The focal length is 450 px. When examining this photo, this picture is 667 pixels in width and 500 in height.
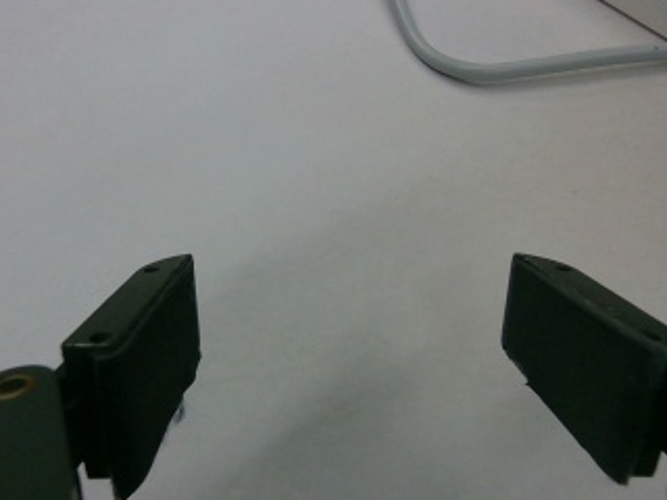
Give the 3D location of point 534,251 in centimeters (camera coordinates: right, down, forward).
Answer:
(7.0, 0.0, 15.9)

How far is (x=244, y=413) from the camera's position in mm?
139

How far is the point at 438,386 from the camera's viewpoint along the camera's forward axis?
138 millimetres

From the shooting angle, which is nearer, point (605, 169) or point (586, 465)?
point (586, 465)

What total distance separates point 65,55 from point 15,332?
0.593 ft

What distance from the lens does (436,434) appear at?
131mm

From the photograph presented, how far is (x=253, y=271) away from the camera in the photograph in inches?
6.55

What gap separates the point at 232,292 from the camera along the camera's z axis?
0.533 ft

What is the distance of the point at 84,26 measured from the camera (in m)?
0.28

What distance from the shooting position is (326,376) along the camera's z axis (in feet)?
0.47

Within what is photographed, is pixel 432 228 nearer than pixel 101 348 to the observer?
No

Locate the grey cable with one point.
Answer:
[540,65]

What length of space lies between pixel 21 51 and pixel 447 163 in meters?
0.27

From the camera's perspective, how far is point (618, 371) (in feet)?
0.23

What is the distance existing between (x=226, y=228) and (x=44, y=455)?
0.13m

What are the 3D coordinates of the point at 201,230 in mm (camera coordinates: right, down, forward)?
(-53, -8, 179)

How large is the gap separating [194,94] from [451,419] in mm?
190

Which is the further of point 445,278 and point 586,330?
point 445,278
